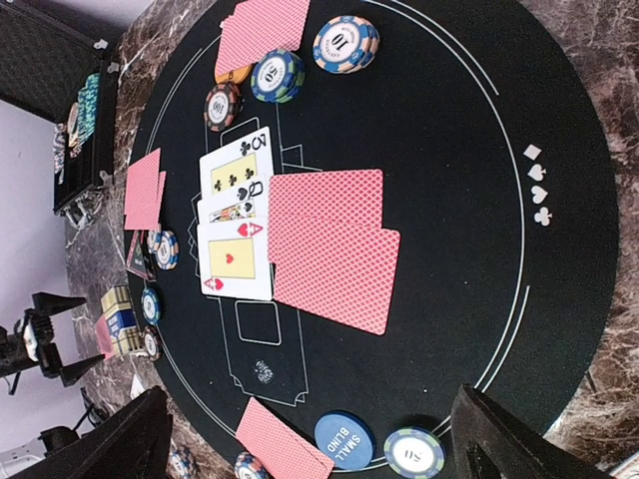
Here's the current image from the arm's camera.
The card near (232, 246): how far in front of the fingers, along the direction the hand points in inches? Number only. 7
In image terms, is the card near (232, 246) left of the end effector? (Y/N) Y
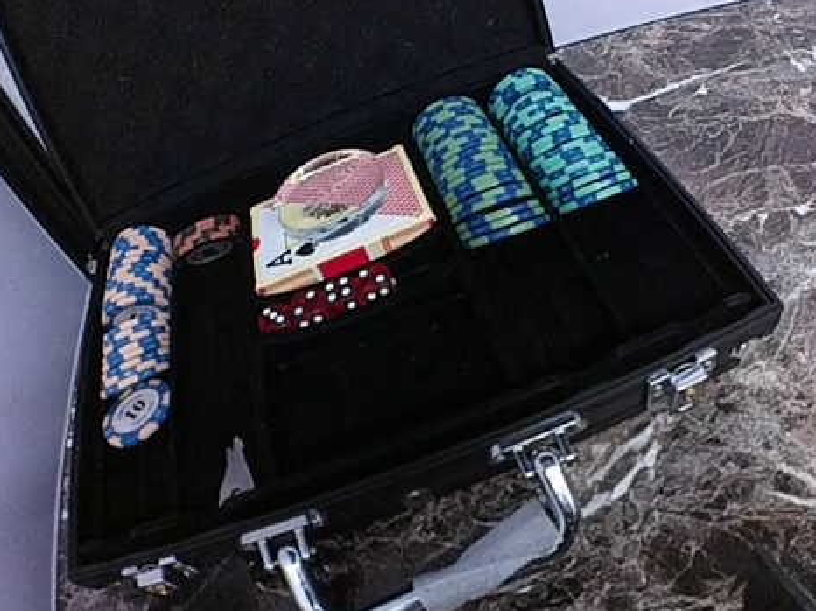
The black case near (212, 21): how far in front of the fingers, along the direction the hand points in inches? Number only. 10
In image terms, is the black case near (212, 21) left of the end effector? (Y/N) Y
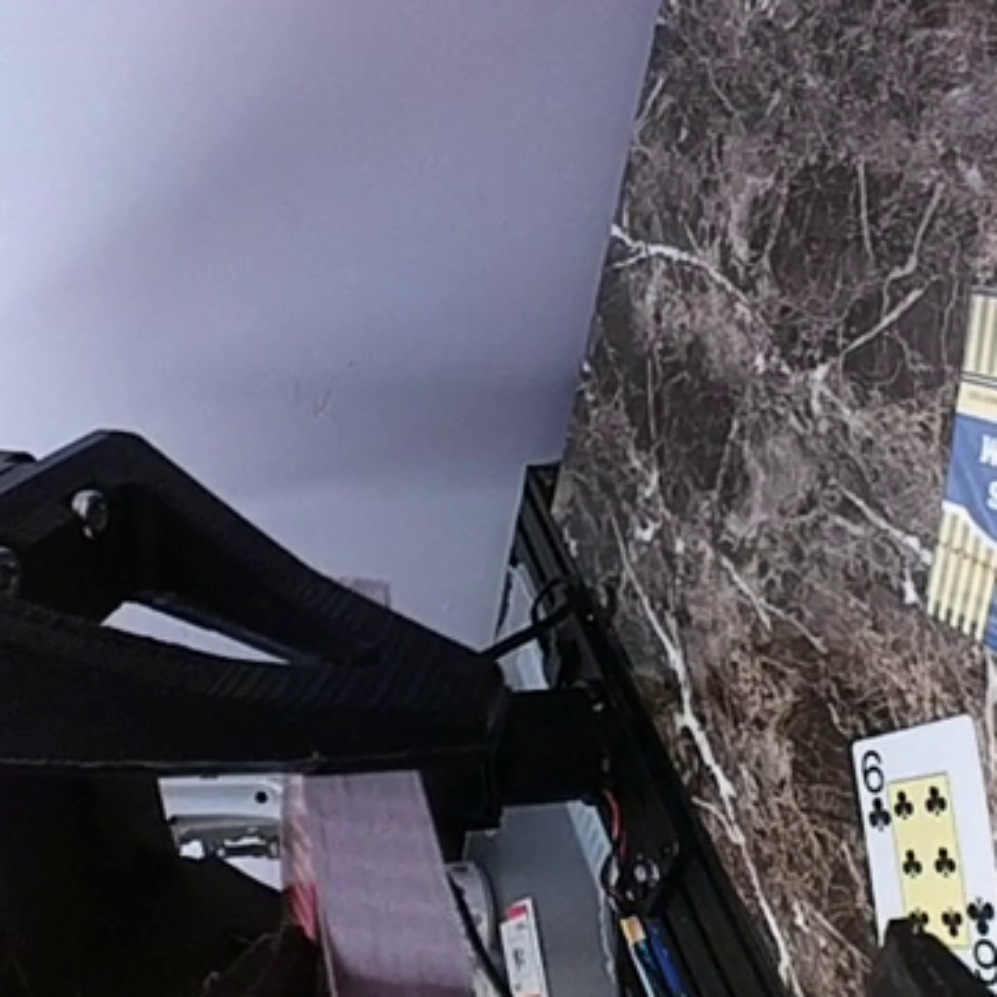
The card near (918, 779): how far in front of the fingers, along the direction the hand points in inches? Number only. 6
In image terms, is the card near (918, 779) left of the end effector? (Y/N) N
